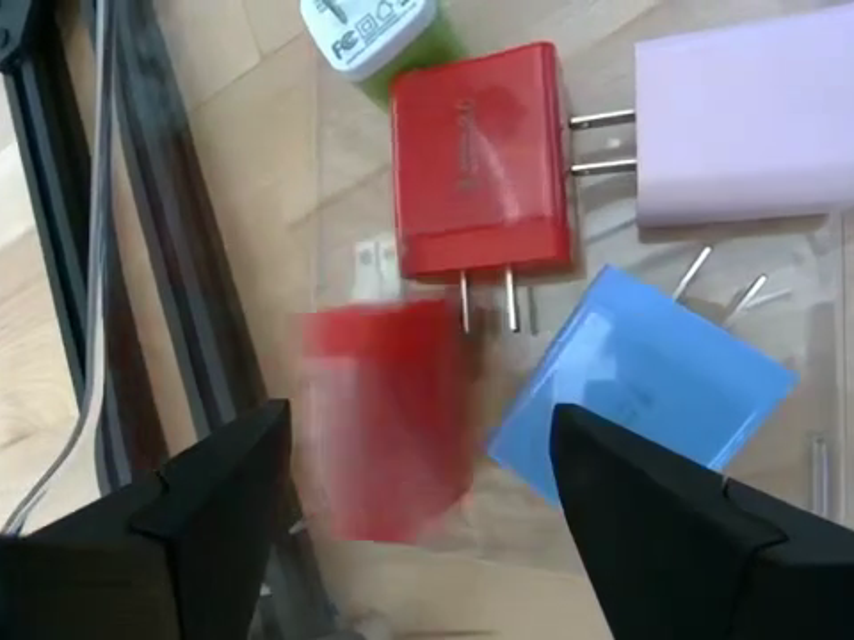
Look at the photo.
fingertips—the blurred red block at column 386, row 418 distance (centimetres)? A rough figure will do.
4 cm.
